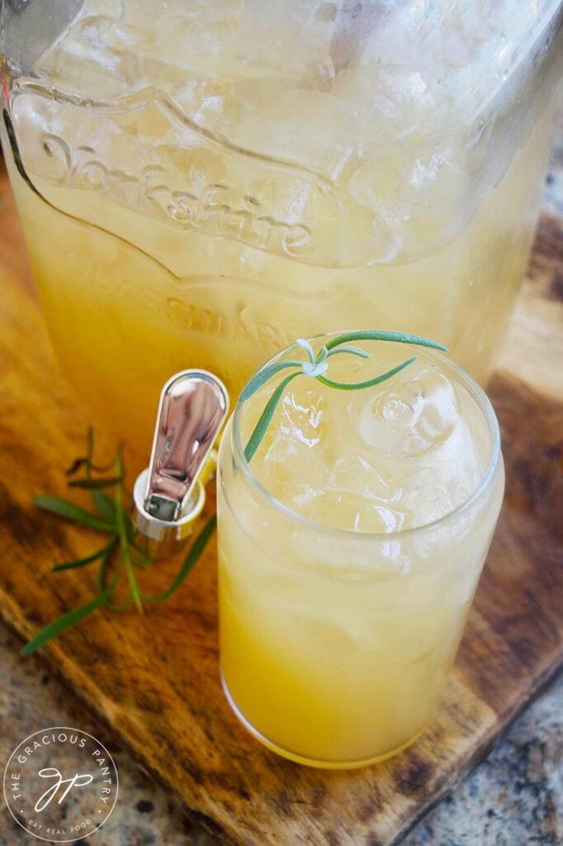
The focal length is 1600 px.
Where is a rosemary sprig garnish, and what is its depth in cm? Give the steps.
Pixel: (114, 545)
Opposite edges: (91, 429), (107, 608)
Apparent size = sqrt((107 - 91)^2 + (608 - 429)^2) = 180 px
Real size: about 5.6 cm
Distance = focal length * real size / apparent size = 1600 * 5.6 / 180 = 49.8 cm
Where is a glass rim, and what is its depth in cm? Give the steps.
Pixel: (362, 533)
Opposite edges: (243, 472), (499, 444)
Apparent size = sqrt((499 - 243)^2 + (472 - 444)^2) = 258 px
Real size: about 6.3 cm
Distance = focal length * real size / apparent size = 1600 * 6.3 / 258 = 39.1 cm
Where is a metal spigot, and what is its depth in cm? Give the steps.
Pixel: (180, 461)
Opposite edges: (154, 556), (204, 372)
Apparent size = sqrt((204 - 154)^2 + (556 - 372)^2) = 191 px
Real size: about 5.3 cm
Distance = focal length * real size / apparent size = 1600 * 5.3 / 191 = 44.4 cm
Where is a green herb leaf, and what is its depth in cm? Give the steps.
Pixel: (320, 370)
Opposite edges: (241, 401), (437, 341)
Apparent size = sqrt((437 - 241)^2 + (401 - 341)^2) = 205 px
Real size: about 5.2 cm
Distance = focal length * real size / apparent size = 1600 * 5.2 / 205 = 40.6 cm
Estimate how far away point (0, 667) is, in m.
0.485
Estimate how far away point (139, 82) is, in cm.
43.7
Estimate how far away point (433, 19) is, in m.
0.428
